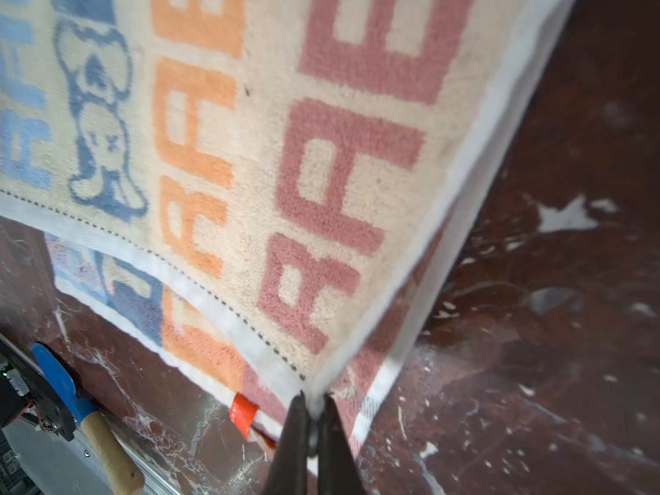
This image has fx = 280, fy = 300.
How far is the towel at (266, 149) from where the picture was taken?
It's roughly 94 mm from the lens.

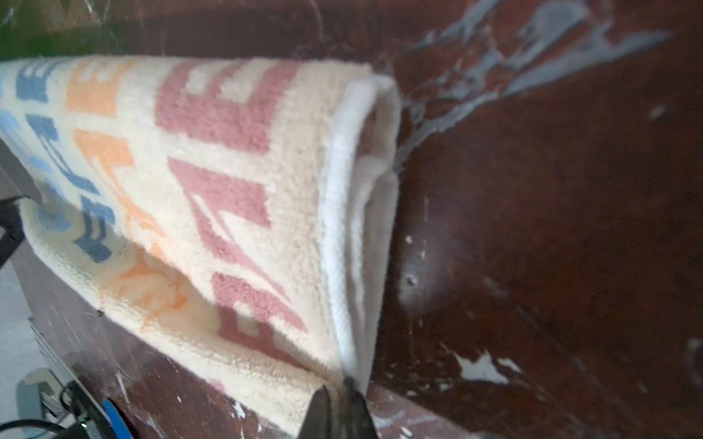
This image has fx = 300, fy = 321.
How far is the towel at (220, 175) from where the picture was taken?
It's roughly 75 mm from the lens.

